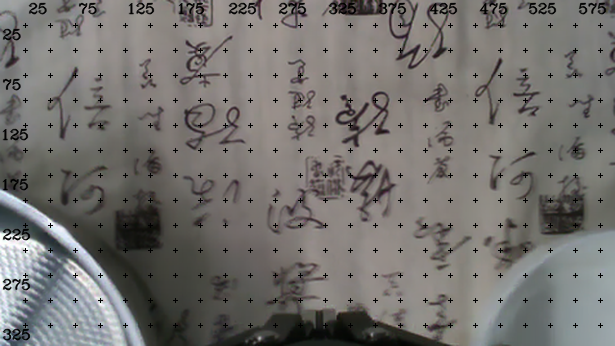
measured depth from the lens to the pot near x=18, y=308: 420 mm
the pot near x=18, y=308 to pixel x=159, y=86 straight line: 184 mm
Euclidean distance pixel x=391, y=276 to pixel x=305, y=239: 68 mm
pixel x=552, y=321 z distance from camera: 409 mm
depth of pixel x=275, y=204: 422 mm
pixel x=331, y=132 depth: 422 mm
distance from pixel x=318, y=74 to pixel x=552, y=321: 242 mm
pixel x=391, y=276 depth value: 421 mm
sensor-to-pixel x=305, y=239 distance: 422 mm
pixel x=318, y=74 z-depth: 423 mm
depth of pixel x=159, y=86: 424 mm
